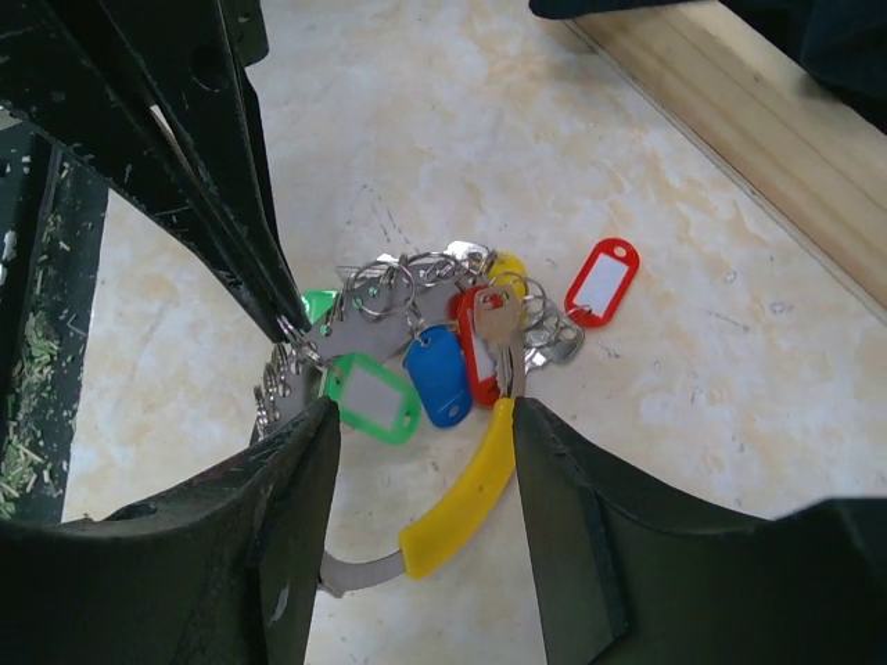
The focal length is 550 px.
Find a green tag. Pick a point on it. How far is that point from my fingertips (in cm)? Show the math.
Where the fingertips would meet: at (429, 410), depth ~ 14.9 cm
Green tag: at (380, 405), depth ~ 18.3 cm
Forward = object depth - fingertip depth = 18.3 - 14.9 = 3.4 cm
Right of the fingertips ~ -1.7 cm
Down from the fingertips ~ 0.3 cm
Total distance = sqrt(forward**2 + right**2 + down**2) = sqrt(3.4**2 + (-1.7)**2 + 0.3**2) = 3.8 cm
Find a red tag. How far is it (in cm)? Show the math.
Pixel: (602, 283)
Opposite edges: (579, 270), (624, 294)
Size in pixels = sqrt((624 - 579)**2 + (294 - 270)**2) = 51 px
Physical size ~ 2.3 cm
Distance = focal length * physical size / size in pixels = 550 * 2.3 / 51 = 24.8 cm
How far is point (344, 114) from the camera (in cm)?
27.9
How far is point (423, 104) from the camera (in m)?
0.281
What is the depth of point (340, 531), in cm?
21.1
